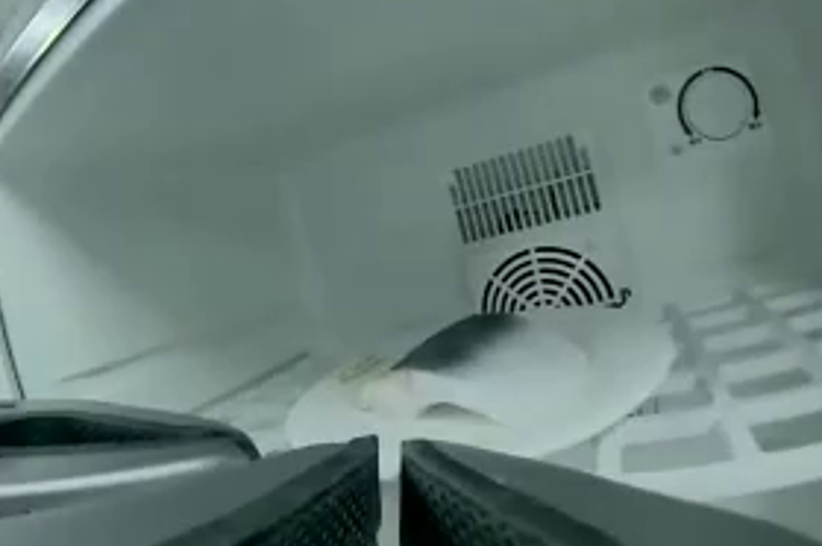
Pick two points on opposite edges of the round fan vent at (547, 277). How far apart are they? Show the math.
Actual span ≈ 7.4 cm
Opposite edges: (490, 281), (607, 274)
Span in pixels = √((607 − 490)² + (281 − 274)²) = 117 px
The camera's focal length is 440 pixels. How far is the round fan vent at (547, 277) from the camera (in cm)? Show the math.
Distance from the camera = focal length × actual span / span in pixels = 440 × 7.4 / 117 = 27.8 cm
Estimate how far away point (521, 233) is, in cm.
27.5
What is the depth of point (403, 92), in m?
0.249
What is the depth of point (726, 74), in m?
0.209
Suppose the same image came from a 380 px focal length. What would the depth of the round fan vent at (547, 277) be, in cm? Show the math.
Distance from the camera = focal length × actual span / span in pixels = 380 × 7.4 / 117 = 24.0 cm
